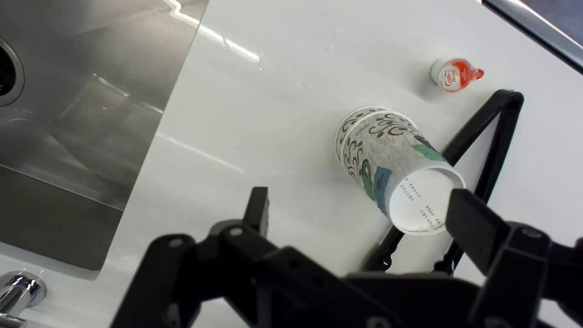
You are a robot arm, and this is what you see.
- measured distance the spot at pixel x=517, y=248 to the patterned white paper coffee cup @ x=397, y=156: 17 cm
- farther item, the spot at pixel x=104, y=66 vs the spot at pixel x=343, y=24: The spot at pixel x=104, y=66
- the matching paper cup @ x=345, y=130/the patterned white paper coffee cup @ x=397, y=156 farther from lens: The matching paper cup
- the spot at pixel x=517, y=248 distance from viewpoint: 10 cm
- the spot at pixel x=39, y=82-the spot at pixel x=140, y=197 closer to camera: The spot at pixel x=140, y=197
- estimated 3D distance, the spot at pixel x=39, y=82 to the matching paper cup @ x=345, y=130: 47 cm
